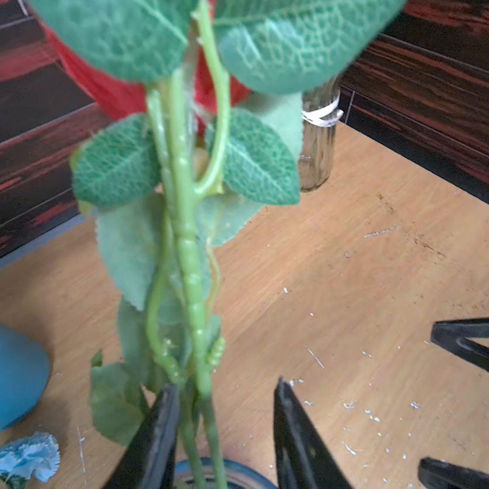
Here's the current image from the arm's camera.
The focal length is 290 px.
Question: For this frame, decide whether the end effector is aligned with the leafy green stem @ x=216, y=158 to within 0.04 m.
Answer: No

